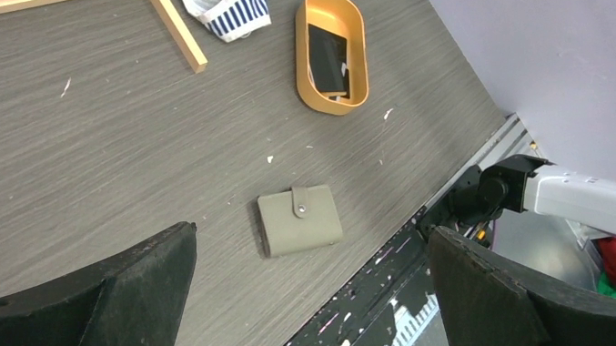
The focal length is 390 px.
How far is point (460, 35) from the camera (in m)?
0.800
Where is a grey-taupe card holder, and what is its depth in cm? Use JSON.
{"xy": [299, 217], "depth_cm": 48.9}
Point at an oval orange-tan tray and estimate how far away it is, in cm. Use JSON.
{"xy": [329, 11], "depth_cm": 62.8}
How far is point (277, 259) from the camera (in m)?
0.486
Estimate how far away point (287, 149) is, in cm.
53.4
